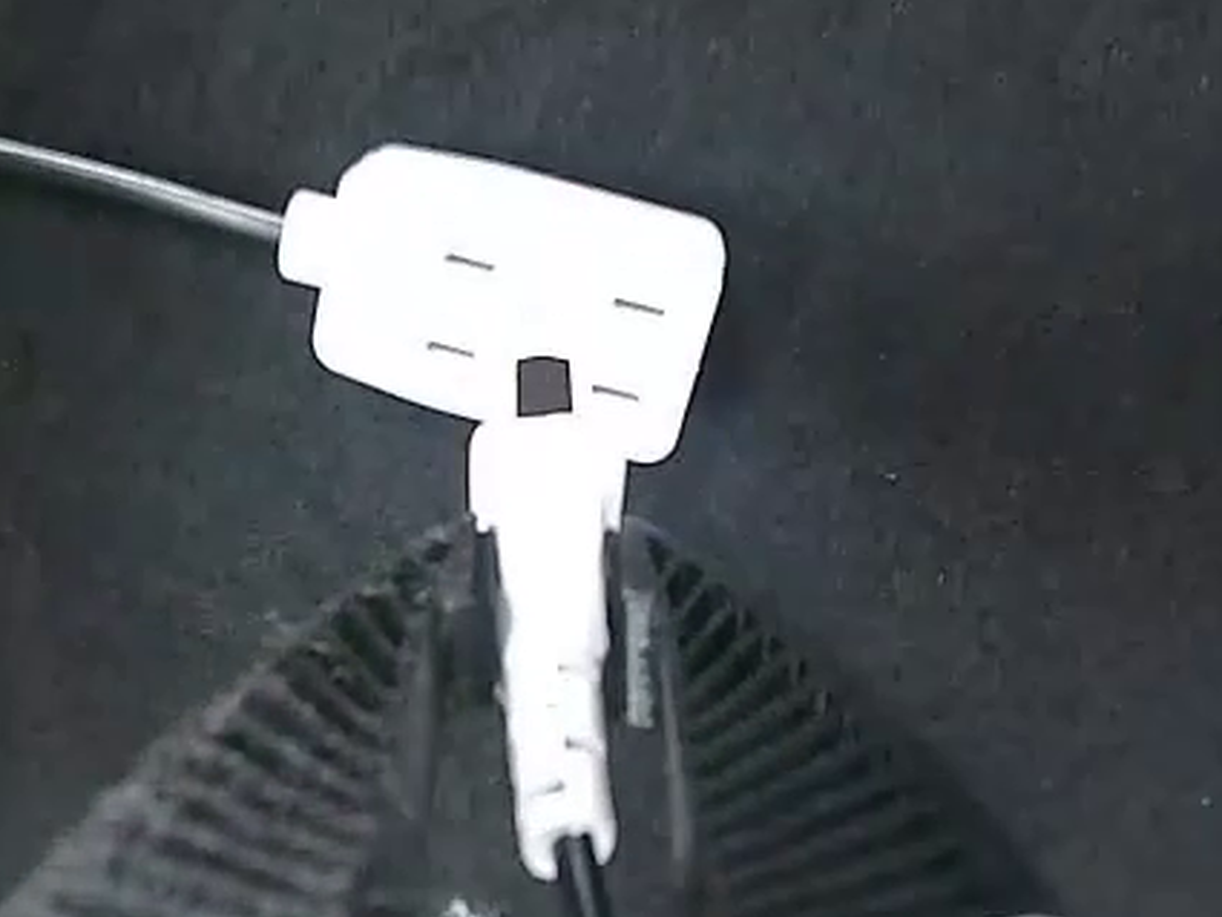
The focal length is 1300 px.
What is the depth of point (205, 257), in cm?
18.1
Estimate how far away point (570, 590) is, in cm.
12.8
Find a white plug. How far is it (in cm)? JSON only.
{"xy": [455, 268], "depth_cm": 15.9}
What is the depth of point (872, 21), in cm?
17.1
